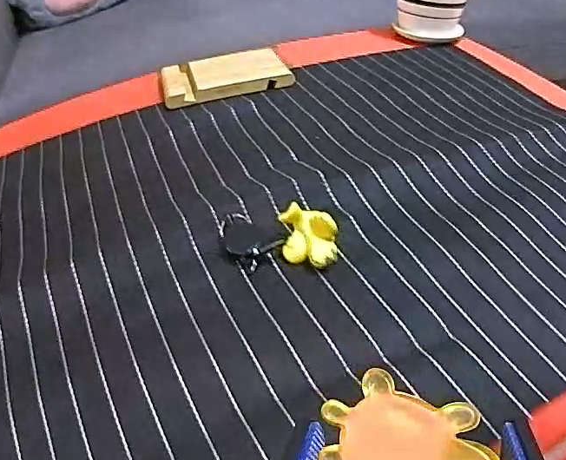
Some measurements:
What's the camera's distance to the dark striped cloth located at (x=147, y=325)?
Answer: 298 mm.
What's the camera's distance to the black key fob located at (x=244, y=239)?
Answer: 330 mm.
What's the camera's distance to the surface at (x=214, y=351)?
Answer: 280 mm.
What's the camera's distance to the surface at (x=500, y=321)?
Answer: 281 mm.
What's the camera's distance to the wooden stand located at (x=225, y=75)?
Answer: 520 mm.
What's the camera's distance to the surface at (x=254, y=434)?
Answer: 240 mm.
